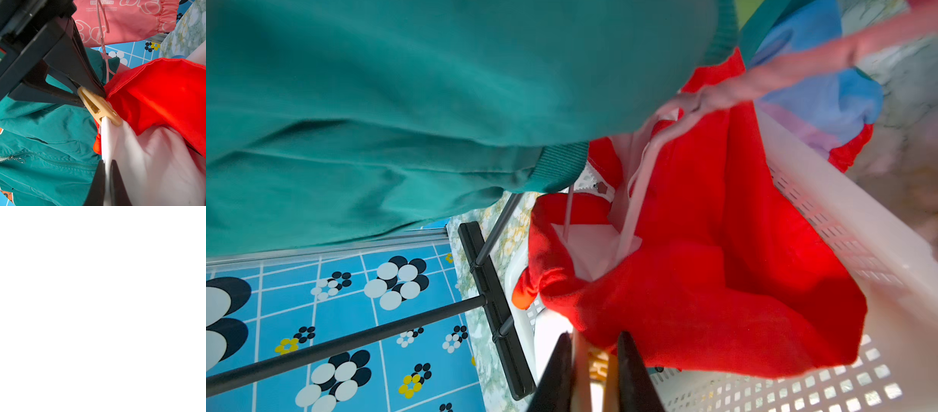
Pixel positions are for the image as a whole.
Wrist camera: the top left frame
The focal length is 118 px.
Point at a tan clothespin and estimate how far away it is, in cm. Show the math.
Position in the image: (100, 108)
Opposite edges: (90, 113), (106, 101)
Size in the image = √((106 - 90)² + (113 - 101)²) = 20 px
Actual size ≈ 1.9 cm
Distance = focal length × actual size / size in the image = 118 × 1.9 / 20 = 11.2 cm
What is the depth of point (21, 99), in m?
0.087
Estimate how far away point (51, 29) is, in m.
0.061
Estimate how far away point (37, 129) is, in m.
0.217
